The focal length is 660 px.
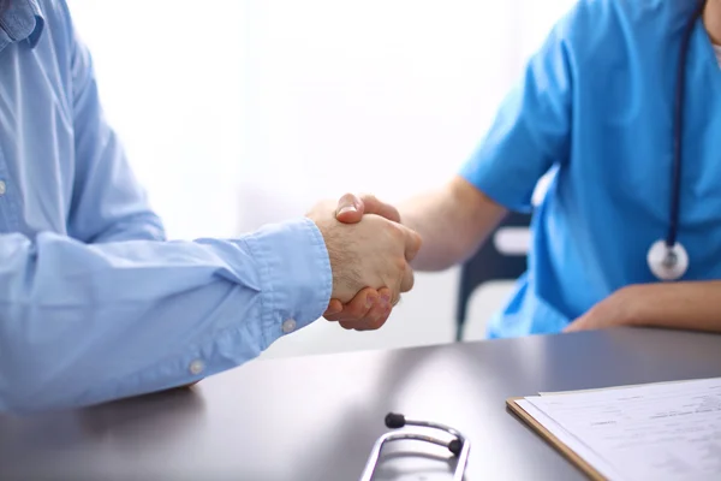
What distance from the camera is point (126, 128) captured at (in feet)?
5.07

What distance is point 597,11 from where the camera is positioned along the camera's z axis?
3.60 feet

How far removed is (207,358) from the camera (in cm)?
57

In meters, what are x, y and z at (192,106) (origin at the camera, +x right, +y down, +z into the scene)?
(-0.40, -0.32, 1.58)

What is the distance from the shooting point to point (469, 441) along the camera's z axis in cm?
51

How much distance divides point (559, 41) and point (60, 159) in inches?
32.0

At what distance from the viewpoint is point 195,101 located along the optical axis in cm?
158

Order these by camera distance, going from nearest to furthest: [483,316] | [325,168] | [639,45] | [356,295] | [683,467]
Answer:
[683,467], [356,295], [639,45], [325,168], [483,316]

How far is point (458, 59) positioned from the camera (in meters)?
1.83

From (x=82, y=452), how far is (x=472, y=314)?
1736 millimetres

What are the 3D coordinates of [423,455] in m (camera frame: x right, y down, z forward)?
(0.05, 0.17, 0.51)

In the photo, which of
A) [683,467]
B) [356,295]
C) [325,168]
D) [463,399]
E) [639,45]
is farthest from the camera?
[325,168]

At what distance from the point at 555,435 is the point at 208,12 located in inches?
53.1

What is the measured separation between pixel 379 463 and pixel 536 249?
29.8 inches

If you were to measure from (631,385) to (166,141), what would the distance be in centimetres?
124

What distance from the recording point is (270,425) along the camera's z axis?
56 cm

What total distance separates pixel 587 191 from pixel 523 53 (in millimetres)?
973

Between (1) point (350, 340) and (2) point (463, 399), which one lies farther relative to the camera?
(1) point (350, 340)

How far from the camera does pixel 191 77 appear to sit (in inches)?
61.5

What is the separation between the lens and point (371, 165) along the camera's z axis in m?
1.80

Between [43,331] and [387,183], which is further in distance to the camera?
[387,183]

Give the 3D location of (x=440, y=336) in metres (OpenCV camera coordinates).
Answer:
(0.24, 0.29, 1.99)

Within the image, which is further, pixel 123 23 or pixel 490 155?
pixel 123 23
